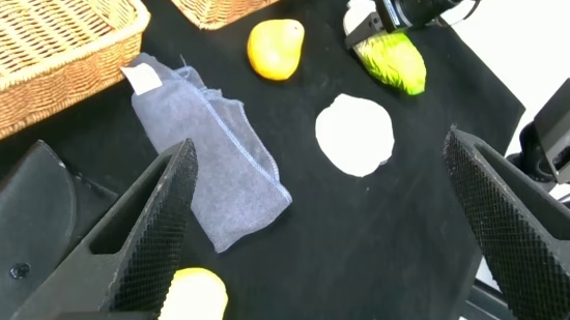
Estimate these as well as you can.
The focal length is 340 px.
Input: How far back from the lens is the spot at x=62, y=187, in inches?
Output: The camera is 10 in from the spot at x=62, y=187.
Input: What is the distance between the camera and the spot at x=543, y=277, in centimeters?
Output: Depth: 7 cm.
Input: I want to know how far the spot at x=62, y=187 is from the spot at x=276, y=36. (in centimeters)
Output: I'd say 27 cm.
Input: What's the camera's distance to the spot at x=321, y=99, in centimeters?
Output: Looks like 46 cm.
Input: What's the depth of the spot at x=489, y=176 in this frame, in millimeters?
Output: That's 95 mm.
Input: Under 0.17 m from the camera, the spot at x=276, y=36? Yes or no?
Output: No.
